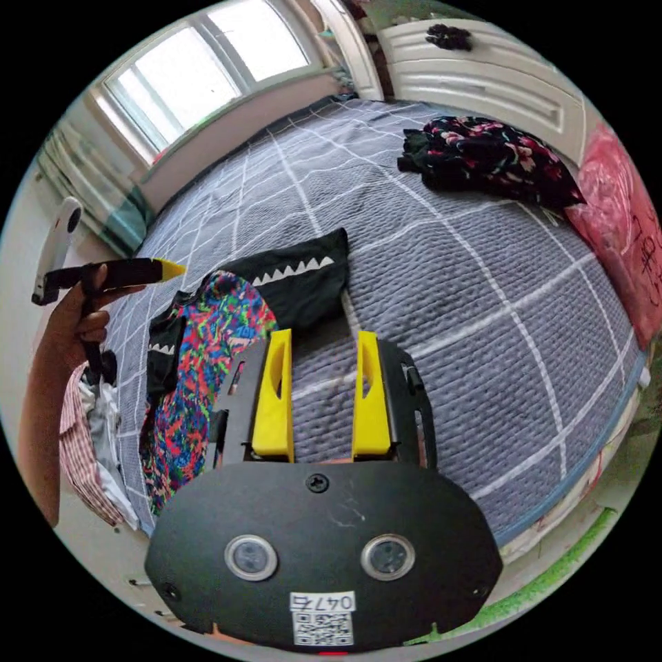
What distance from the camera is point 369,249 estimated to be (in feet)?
0.730

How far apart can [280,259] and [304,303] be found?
0.089 metres

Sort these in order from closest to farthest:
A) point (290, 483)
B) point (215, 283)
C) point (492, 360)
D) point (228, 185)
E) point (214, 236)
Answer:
point (290, 483) → point (492, 360) → point (215, 283) → point (214, 236) → point (228, 185)

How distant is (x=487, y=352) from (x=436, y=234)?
0.492 ft

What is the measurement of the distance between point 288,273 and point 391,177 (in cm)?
26.0

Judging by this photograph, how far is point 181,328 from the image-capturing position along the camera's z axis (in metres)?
0.274

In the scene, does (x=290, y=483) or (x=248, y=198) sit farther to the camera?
(x=248, y=198)

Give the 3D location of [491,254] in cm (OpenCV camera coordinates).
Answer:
(18.7, -9.4, 17.1)

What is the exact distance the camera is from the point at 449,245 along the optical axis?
0.190 m

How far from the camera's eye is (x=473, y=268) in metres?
0.172

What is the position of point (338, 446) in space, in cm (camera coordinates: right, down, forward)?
(0.5, 10.0, 15.5)

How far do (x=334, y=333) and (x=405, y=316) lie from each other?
0.073 m

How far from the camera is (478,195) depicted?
20.1cm

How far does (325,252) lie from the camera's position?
23.6 cm

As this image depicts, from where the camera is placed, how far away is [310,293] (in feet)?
0.721

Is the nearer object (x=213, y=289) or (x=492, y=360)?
(x=492, y=360)

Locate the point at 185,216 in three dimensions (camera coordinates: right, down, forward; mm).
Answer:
(-637, -509, 593)

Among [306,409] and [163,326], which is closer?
[306,409]

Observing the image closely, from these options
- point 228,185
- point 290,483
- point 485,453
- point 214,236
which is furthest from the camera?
point 228,185

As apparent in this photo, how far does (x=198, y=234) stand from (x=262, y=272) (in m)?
0.415

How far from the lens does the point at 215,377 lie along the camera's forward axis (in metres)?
0.223

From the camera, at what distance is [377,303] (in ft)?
0.638

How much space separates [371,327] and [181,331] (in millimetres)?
314
